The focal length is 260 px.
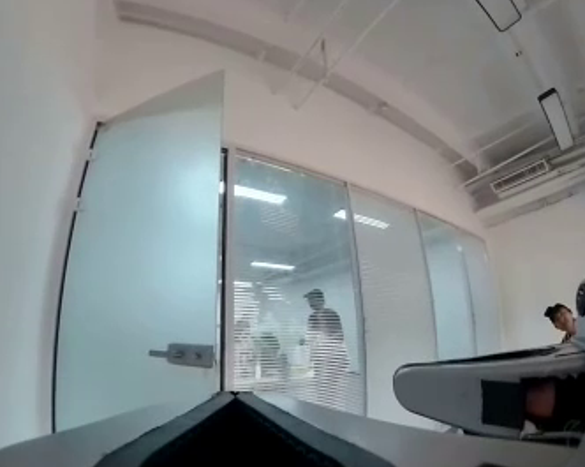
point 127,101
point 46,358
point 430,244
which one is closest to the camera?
point 46,358

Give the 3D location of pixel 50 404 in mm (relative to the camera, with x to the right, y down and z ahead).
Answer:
(-1071, 782, 737)

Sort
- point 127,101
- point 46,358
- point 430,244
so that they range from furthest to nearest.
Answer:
point 430,244 → point 127,101 → point 46,358

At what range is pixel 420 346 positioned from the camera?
7.725ft

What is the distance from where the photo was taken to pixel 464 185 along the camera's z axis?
4.242 metres

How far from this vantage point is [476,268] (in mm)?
3683

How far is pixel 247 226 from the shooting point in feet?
5.551

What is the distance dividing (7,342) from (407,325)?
2.725 meters

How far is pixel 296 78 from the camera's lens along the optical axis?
101.91 inches

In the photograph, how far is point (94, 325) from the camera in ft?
2.870

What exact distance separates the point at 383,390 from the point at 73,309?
2.218 meters

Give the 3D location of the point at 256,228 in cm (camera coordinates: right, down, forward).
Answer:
(-23.2, -3.7, 172.5)

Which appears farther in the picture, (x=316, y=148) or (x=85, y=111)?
(x=316, y=148)

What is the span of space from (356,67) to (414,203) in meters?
1.558

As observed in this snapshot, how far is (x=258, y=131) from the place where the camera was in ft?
6.630

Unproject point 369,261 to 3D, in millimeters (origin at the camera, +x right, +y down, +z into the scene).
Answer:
(648, 229, 2264)

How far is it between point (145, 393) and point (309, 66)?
9.699ft

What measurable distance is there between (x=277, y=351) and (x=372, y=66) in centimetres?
267.3

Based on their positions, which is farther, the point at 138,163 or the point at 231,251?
the point at 231,251

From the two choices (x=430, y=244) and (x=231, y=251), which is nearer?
(x=231, y=251)

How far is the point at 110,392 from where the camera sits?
75.8cm

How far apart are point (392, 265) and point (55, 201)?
2.544 m

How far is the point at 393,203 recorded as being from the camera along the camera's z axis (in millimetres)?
2795
